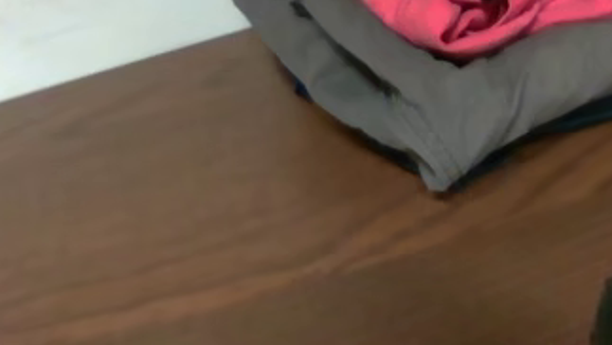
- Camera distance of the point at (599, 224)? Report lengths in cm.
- 32.2 centimetres
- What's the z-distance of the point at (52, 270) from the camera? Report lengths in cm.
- 38.7 centimetres
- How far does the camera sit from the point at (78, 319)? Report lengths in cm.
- 35.0 centimetres
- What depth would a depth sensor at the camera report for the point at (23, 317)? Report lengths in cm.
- 35.9 centimetres
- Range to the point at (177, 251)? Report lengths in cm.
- 37.7 centimetres
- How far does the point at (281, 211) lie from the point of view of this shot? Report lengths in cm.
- 38.4 centimetres
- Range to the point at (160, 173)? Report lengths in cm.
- 44.5 centimetres
